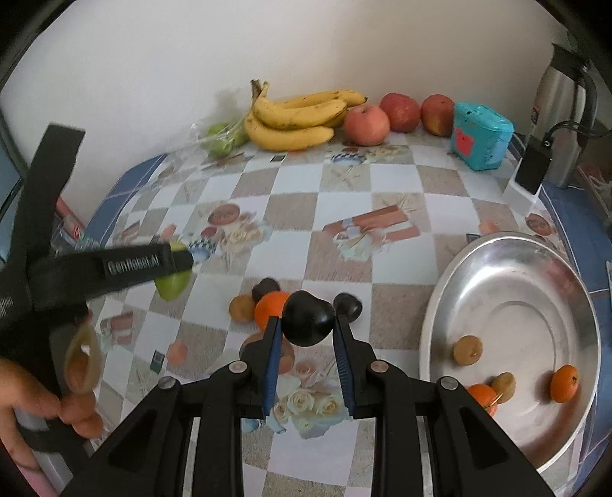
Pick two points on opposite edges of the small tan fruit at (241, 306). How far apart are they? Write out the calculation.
Real size ≈ 2.6 cm
Edge pixels: (240, 322), (242, 294)
Apparent size = √((242 - 240)² + (322 - 294)²) = 28 px
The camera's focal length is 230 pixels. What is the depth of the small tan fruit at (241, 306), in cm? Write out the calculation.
Distance from the camera = focal length × real size / apparent size = 230 × 2.6 / 28 = 21.4 cm
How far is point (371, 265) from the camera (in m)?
0.22
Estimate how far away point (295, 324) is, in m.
0.11
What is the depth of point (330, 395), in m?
0.17
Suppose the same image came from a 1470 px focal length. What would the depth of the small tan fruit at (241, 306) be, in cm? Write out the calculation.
Distance from the camera = focal length × real size / apparent size = 1470 × 2.6 / 28 = 136.5 cm
